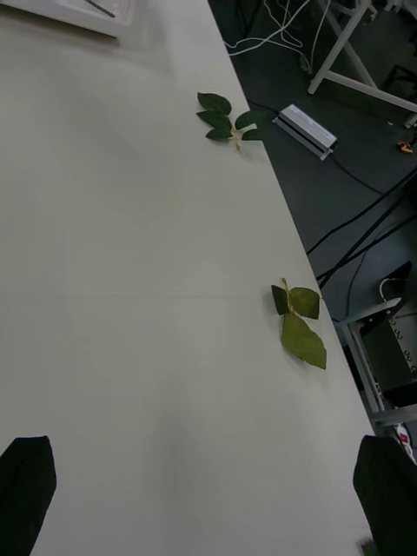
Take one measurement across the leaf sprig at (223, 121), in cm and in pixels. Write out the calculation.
Physical size ≈ 10.2 cm
Endpoints: (199, 112), (259, 134)
Apparent size = √((259 − 199)² + (134 − 112)²) = 64 px
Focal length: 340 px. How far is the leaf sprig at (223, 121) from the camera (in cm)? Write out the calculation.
Distance = focal length × physical size ÷ apparent size = 340 × 10.2 ÷ 64 = 54.2 cm
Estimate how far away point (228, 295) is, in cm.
37.6
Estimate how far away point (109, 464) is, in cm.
25.5
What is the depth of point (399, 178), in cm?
242.6
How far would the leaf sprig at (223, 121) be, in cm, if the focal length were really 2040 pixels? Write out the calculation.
Distance = focal length × physical size ÷ apparent size = 2040 × 10.2 ÷ 64 = 325.1 cm
